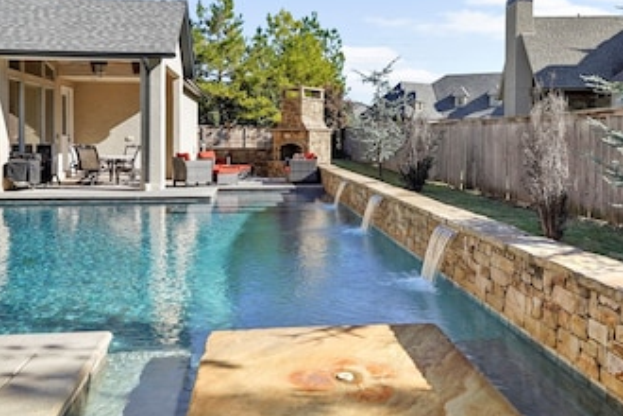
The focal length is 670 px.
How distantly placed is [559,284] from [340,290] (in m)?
2.96

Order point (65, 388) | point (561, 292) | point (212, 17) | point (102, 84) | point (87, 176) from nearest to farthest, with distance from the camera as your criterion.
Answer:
point (65, 388) → point (561, 292) → point (87, 176) → point (102, 84) → point (212, 17)

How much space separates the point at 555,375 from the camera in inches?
196

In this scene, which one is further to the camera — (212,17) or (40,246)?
(212,17)

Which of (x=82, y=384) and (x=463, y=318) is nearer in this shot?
(x=82, y=384)

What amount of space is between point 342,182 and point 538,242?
416 inches

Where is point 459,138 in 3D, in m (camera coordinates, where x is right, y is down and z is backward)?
(3.51, -1.64, -15.81)

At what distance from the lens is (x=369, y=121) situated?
21.1 m

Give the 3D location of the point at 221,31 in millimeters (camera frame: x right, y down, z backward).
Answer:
(-5089, -10040, -37720)

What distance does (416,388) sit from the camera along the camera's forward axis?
13.2 feet

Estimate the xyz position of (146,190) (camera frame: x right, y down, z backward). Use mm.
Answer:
(-4052, -458, -16560)

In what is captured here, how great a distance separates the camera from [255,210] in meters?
15.2

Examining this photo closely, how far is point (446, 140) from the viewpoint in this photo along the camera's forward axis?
55.0 ft

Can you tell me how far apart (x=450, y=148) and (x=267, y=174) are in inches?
453

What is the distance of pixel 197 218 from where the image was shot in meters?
13.8

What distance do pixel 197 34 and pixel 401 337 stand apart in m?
35.4

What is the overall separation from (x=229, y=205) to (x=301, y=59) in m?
24.5

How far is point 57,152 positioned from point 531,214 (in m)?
14.6

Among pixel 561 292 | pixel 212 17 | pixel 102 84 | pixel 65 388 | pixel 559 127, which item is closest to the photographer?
pixel 65 388

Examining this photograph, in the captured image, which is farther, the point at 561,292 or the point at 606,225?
the point at 606,225

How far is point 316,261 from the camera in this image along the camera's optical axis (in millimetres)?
9354

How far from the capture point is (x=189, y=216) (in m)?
14.0

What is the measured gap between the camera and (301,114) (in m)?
24.7
